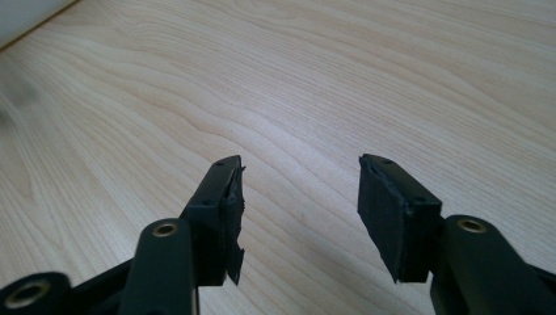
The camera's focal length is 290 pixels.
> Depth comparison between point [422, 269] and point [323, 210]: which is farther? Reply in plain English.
Point [323, 210].
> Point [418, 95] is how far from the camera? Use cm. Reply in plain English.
Roughly 18.0 centimetres.
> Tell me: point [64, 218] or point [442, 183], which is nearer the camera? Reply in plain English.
Pretty sure it's point [442, 183].
